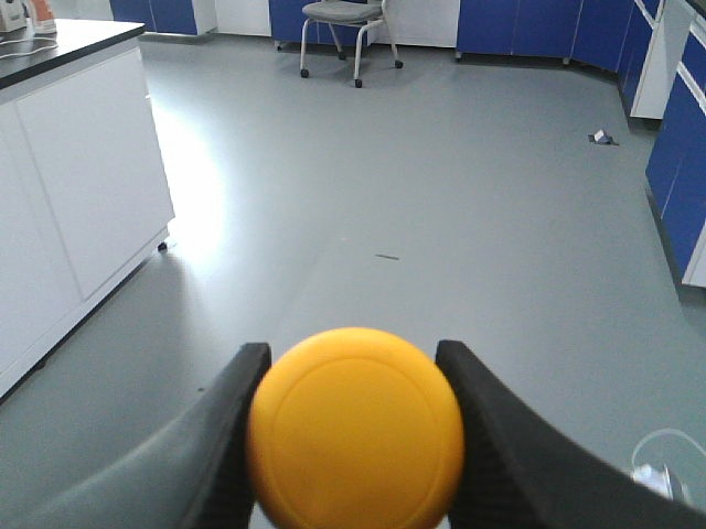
Pixel (451, 368) vs pixel (145, 283): is the first one nearer the camera?
1. Yes
2. No
1.
Pixel (284, 87) vs pixel (120, 499): is the first one nearer the camera?
1. Yes
2. No
2.
Pixel (335, 107) vs pixel (24, 99): is the first one nearer the camera?
1. No
2. Yes
1.
Find the distance between pixel (120, 499) and pixel (24, 99).
1. 3.3 m
2. 1.5 m
3. 6.9 m
4. 14.5 m
2.
For the log: distance between pixel (335, 107) and pixel (284, 87)?
1. 0.6 m
2. 0.3 m
1.
